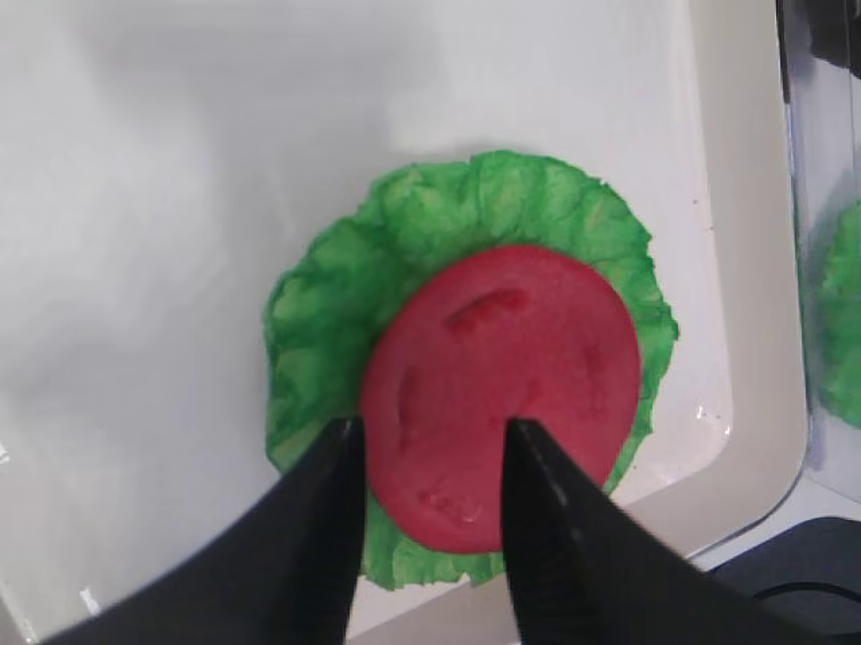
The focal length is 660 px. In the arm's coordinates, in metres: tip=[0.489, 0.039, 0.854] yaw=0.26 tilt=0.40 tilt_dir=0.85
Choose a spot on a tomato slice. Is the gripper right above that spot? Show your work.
Tomato slice: at (517, 362)
Where the gripper would land: (379, 386)
Offset right in the image ≈ 0.034 m
Offset up in the image ≈ 0.003 m
Image right, in the arm's axes = (cos(yaw), sin(yaw)) = (cos(0.26), sin(0.26)) = (0.966, 0.257)
Image up, in the arm's axes = (-sin(yaw), cos(yaw)) = (-0.257, 0.966)
Move = offset right * image right + offset up * image up = 0.034 * (0.966, 0.257) + 0.003 * (-0.257, 0.966) = (0.032, 0.012) m
Target = tip + move = (0.489, 0.039) + (0.032, 0.012) = (0.521, 0.051) m
Length of the move = sqrt(0.032^2 + 0.012^2) = 0.034 m
Lined up (within 0.02 m)? 0.034 >= 0.02, so no
